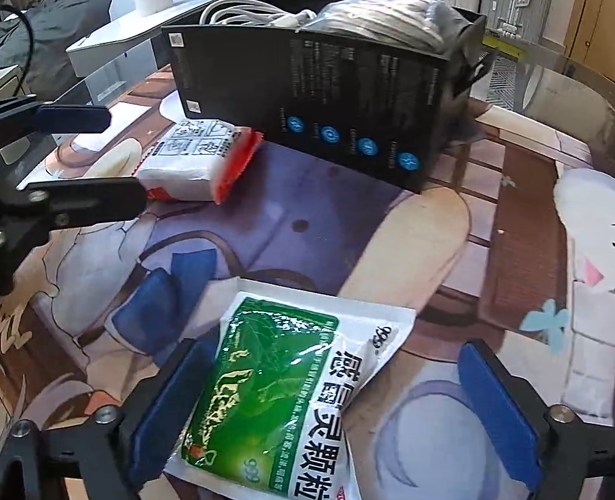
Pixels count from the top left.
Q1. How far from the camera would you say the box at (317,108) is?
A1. That's 160mm.

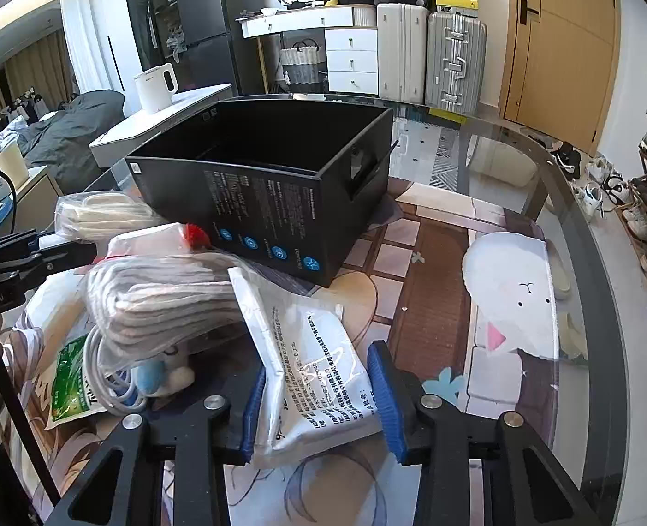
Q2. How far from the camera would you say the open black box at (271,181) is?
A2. That's 131mm.

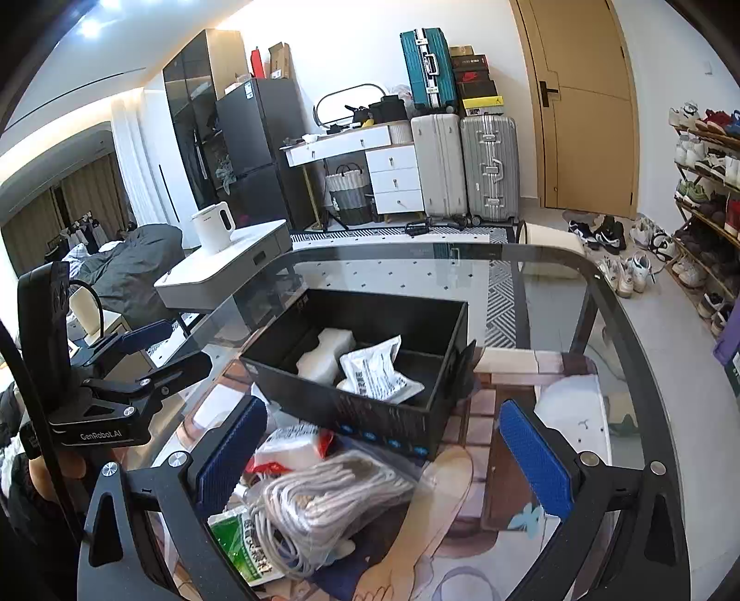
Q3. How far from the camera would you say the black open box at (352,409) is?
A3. That's 198mm.

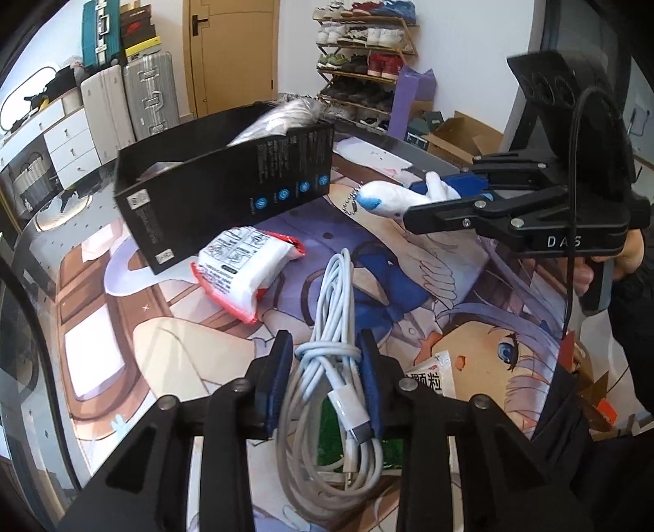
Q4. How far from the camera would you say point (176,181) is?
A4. That's 131mm.

